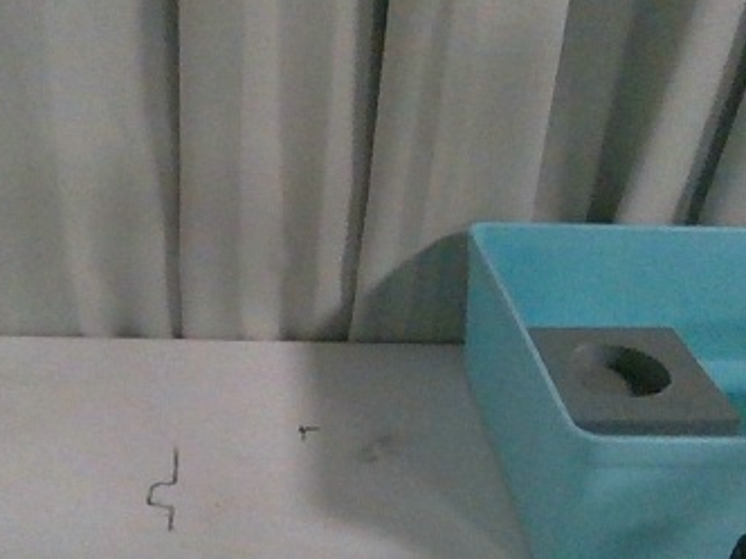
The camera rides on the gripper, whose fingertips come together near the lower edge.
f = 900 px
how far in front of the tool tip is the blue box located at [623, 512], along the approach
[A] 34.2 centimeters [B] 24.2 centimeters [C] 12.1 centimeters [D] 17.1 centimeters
B
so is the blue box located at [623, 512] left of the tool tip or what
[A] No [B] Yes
A
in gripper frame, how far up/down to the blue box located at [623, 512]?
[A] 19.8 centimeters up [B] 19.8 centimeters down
B
